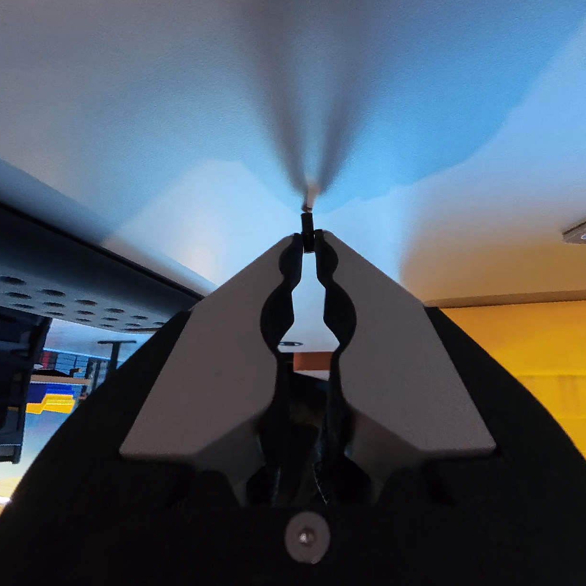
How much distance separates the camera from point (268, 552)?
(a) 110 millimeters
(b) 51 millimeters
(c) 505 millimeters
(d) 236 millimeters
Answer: b
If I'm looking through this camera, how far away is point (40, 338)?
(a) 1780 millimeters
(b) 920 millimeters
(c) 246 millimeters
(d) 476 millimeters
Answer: a
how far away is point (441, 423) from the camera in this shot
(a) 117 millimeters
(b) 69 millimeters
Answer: b
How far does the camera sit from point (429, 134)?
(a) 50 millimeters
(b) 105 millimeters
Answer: b
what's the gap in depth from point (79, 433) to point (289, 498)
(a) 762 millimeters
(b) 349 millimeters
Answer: a
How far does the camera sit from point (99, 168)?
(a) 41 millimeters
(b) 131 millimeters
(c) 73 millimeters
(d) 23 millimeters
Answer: b
